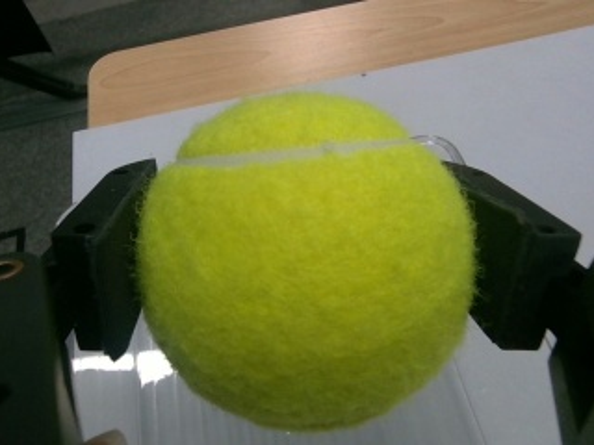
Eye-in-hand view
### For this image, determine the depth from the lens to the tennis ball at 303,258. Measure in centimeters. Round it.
7 cm

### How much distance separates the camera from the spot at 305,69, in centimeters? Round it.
31 cm

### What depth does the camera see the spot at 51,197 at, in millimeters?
1011 mm

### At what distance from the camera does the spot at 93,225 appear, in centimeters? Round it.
8 cm

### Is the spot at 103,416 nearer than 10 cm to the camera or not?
no

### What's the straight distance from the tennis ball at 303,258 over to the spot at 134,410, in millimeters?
162 mm

